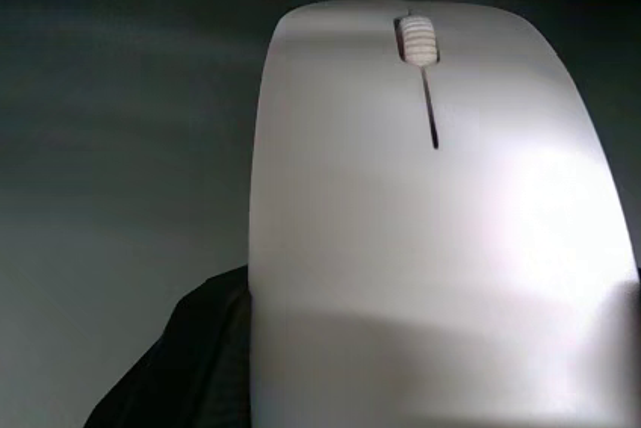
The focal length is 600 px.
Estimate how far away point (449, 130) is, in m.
0.098
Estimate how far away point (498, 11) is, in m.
0.125
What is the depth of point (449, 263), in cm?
8.2
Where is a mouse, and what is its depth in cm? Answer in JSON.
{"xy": [454, 413], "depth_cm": 7.3}
